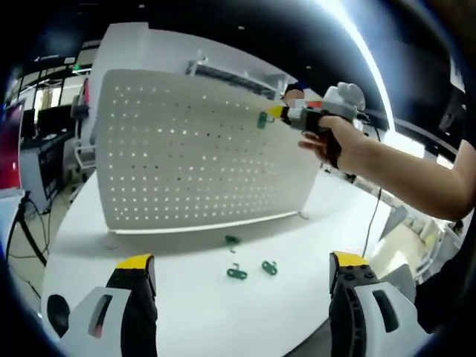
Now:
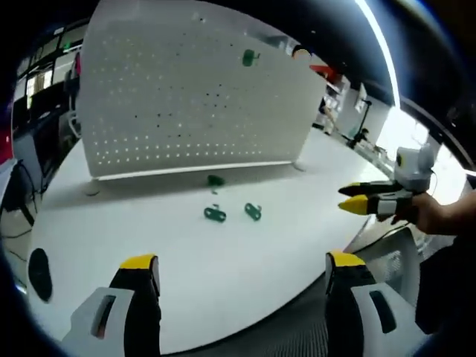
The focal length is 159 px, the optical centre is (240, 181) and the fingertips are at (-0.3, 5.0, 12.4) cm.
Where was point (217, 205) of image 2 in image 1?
[237, 264]
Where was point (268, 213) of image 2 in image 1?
[282, 267]
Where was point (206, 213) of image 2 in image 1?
[228, 273]
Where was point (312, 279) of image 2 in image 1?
[321, 322]
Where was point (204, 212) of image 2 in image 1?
[226, 273]
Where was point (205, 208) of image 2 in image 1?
[228, 269]
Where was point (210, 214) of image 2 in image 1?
[232, 274]
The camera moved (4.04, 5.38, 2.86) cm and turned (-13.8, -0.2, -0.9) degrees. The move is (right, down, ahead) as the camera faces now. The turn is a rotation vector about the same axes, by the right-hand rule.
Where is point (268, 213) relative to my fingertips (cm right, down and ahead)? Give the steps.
Same point in image 1: (282, 267)
Lens distortion: too large to triangulate
Depth ≈ 35.5 cm
Right of the camera = (x - centre x) × depth / focal length = (268 - 240) × 35.5 / 159 = 6.3 cm
Down from the camera = (y - centre y) × depth / focal length = (213 - 181) × 35.5 / 159 = 7.1 cm
From the fingertips = (right, down, depth) - fingertips = (6.3, 7.1, 35.5) - (-0.3, 5.0, 12.4) = (6.6, 2.1, 23.1) cm
Would the fingertips close on that exact spot? no
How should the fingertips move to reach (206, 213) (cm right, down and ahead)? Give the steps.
Same point in image 1: (228, 273)
Lens distortion: large, but it has little effect on this depth
With the camera's turn undone = (228, 273) rotated by (13.8, 0.2, 0.9) degrees = (229, 227)
Parallax in x = 229 - 206 = 23 px
Pixels from centre = 229 - 240 = -11 px
Depth = (focal length × move right - pixels from centre × move ahead) / parallax = (159 × 4.04 - (-11) × 2.86) / 23 = (642.36 - (-31.46)) / 23 = 673.82 / 23 = 29.3 cm
Right of the camera ≈ -6.5 cm
Down from the camera ≈ 5.9 cm
From the fingertips = (right, down, depth) - fingertips = (-6.5, 5.9, 29.3) - (-0.3, 5.0, 12.4) = (-6.2, 0.9, 16.9) cm
Would the fingertips close on that exact spot? no
